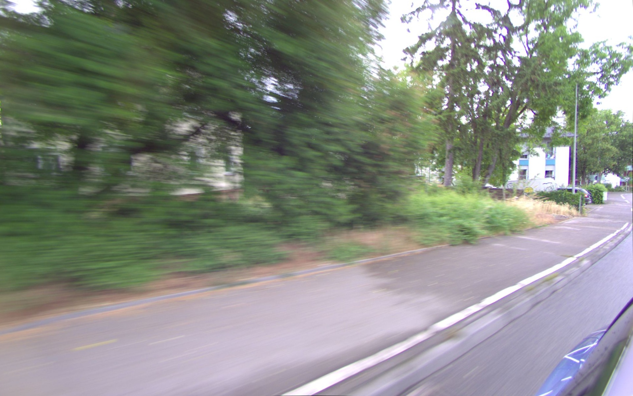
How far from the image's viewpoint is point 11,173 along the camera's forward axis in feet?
12.5

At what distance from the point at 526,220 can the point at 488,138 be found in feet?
49.8

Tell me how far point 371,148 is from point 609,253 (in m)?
6.80

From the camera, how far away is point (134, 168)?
15.1 feet

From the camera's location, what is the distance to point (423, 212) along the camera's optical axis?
907 cm

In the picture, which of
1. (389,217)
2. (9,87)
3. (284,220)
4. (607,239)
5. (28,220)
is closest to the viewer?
(9,87)

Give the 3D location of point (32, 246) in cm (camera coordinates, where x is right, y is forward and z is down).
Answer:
(-306, 357, 55)

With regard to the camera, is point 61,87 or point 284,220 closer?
point 61,87

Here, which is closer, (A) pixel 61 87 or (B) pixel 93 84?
(A) pixel 61 87

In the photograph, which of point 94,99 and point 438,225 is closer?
point 94,99

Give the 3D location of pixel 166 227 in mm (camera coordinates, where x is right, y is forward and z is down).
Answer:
(-2370, 5317, 523)

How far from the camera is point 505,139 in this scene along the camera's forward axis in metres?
20.2

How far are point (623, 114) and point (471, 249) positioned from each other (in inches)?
3093

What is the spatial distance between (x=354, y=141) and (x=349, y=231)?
181 centimetres

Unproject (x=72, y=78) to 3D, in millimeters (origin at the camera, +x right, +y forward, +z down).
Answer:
(-2240, 3057, -1045)

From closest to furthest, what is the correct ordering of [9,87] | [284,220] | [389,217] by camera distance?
[9,87], [284,220], [389,217]

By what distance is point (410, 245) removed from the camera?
7.07 metres

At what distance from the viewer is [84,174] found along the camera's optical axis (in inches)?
167

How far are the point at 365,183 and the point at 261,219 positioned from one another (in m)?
2.91

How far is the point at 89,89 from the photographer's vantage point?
325cm

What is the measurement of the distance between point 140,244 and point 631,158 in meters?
85.5

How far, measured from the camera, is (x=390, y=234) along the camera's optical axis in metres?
7.03

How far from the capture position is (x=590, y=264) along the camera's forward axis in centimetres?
674
